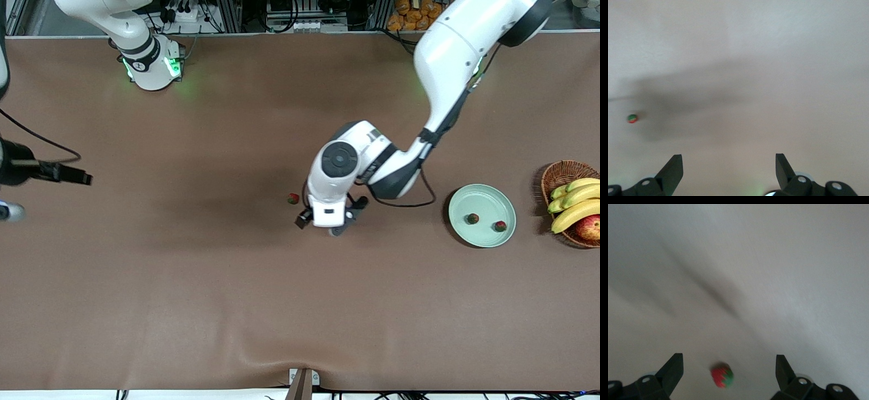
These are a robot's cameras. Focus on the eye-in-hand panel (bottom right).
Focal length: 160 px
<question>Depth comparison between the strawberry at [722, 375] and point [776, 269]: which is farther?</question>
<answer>the strawberry at [722, 375]</answer>
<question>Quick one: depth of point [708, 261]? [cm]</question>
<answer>21.8 cm</answer>
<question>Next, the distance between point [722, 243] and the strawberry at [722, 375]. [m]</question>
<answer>0.203 m</answer>
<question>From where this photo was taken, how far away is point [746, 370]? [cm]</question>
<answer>26.5 cm</answer>
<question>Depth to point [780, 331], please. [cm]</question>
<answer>25.0 cm</answer>
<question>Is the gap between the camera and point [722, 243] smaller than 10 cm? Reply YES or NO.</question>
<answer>NO</answer>
